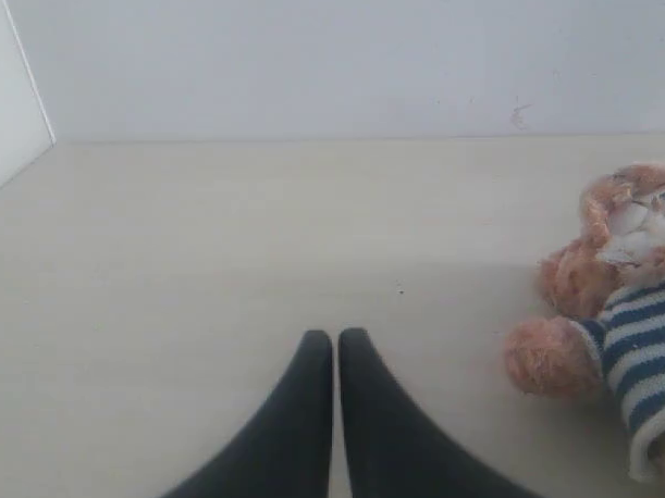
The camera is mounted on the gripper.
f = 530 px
distance camera pixel 442,484
Measure in cm.
Answer:
Approx. 6.3cm.
What's the range from the camera to pixel 374,293? Measure in cm.
Answer:
Approx. 42.7cm.
For this photo, is pixel 543,333 or pixel 334,82 closer to the camera?
Answer:
Pixel 543,333.
Could you work out the distance between pixel 442,484 and pixel 425,55? Measure in cm.
Answer:
Approx. 60.3cm.
Give an estimate of the distance between pixel 595,194 and pixel 374,293. Measure in cm.
Answer:
Approx. 17.3cm.
From the camera's point of view, which is nearer: pixel 425,55 or pixel 595,194?
Answer:
Pixel 595,194.
I'd like the distance from the camera to pixel 281,73. Measure in cm.
Answer:
Approx. 62.4cm.
